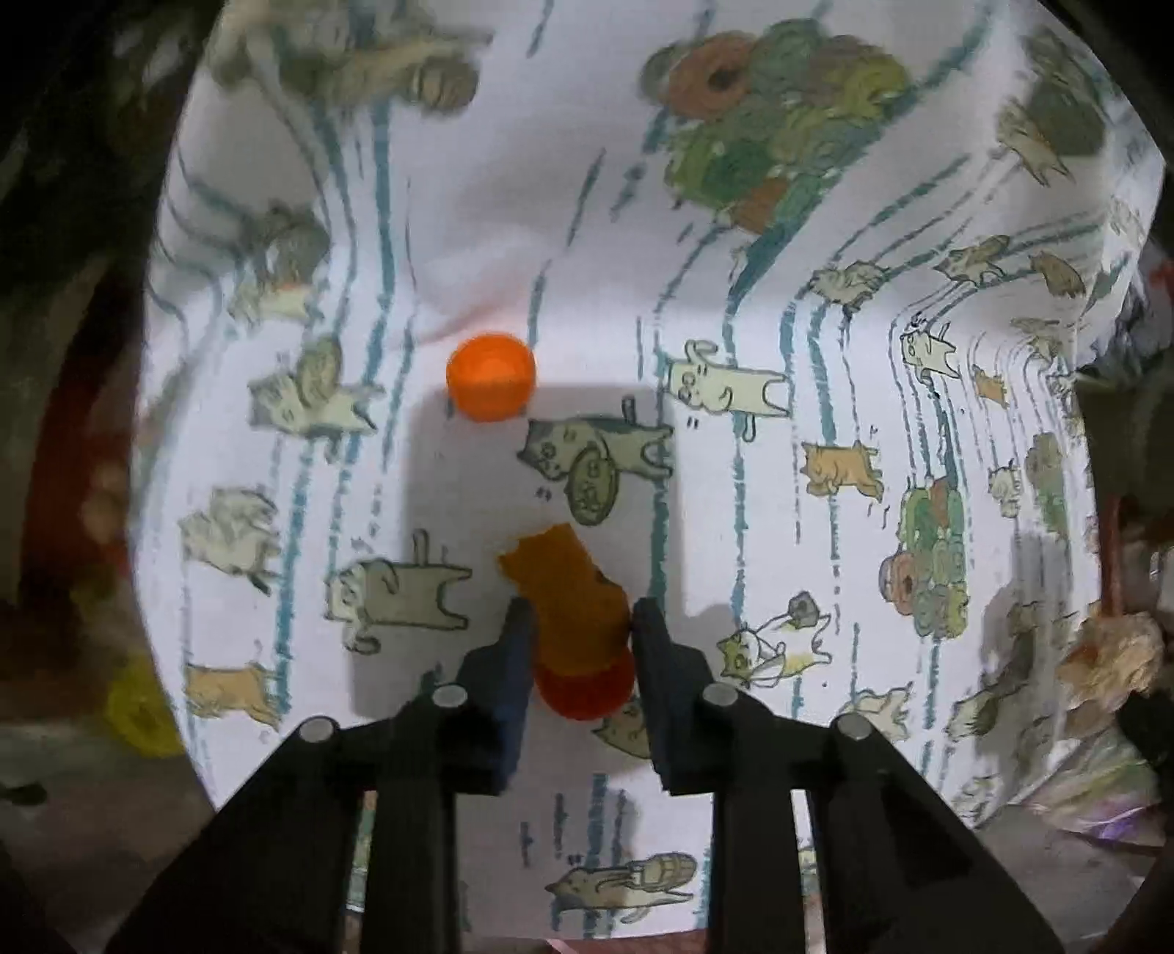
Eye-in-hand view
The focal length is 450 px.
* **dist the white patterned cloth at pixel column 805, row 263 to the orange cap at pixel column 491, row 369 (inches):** 5
